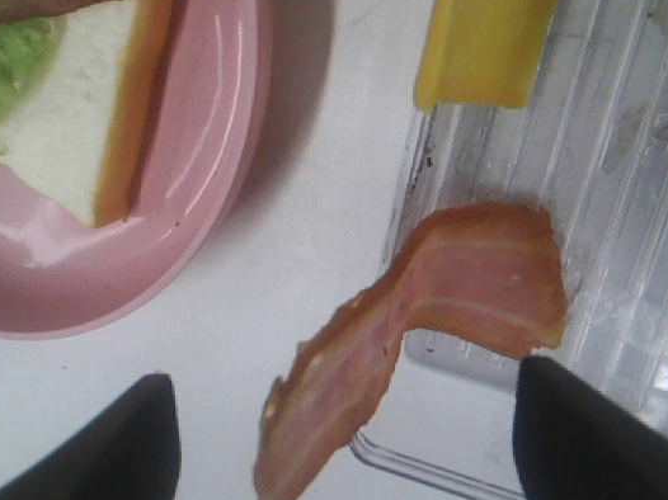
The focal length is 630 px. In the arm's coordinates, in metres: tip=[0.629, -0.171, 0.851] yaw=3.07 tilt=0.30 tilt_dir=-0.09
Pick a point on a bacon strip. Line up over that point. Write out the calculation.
Bacon strip: at (476, 274)
Spot straight below the gripper: (365, 347)
Offset right in the picture ≈ 0.021 m
Offset up in the picture ≈ -0.003 m
Picture right, in the arm's axes = (cos(yaw), sin(yaw)) = (cos(3.07), sin(3.07)) = (-0.997, 0.072)
Picture up, in the arm's axes = (-sin(yaw), cos(yaw)) = (-0.072, -0.997)
Move = offset right * picture right + offset up * picture up = 0.021 * (-0.997, 0.072) + (-0.003) * (-0.072, -0.997) = (-0.021, 0.005) m
Target = tip + move = (0.629, -0.171) + (-0.021, 0.005) = (0.608, -0.166) m
Distance to move = sqrt((-0.021)^2 + 0.005^2) = 0.022 m
Lined up before moving (within 0.02 m)? 0.022 >= 0.02, so no
